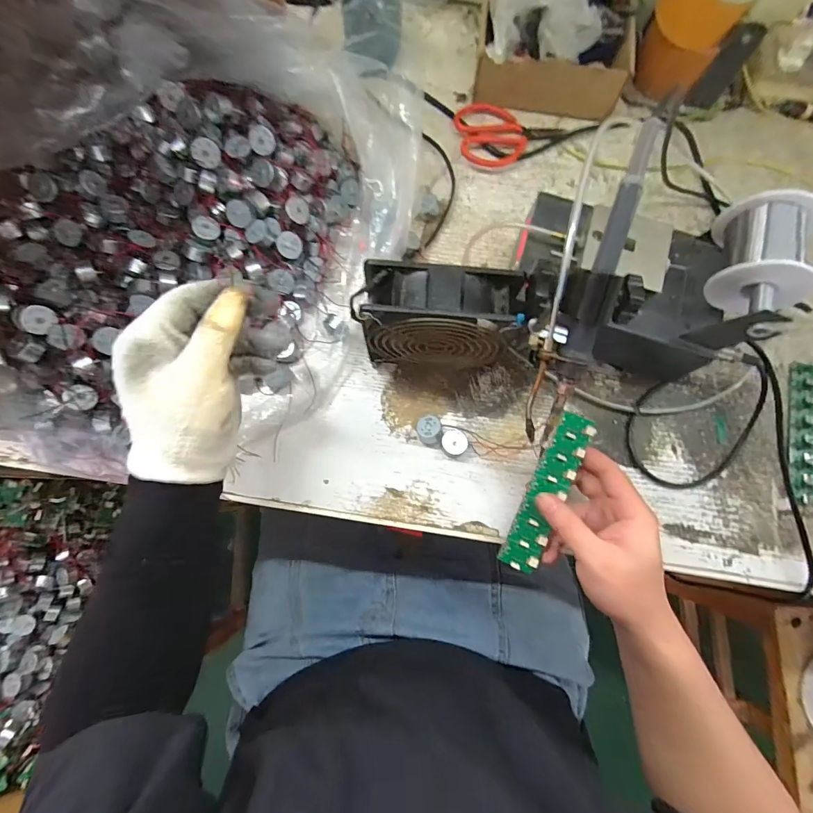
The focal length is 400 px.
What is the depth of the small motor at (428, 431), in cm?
37.1
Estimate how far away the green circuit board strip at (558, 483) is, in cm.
33.0
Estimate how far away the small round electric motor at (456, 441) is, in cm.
37.2
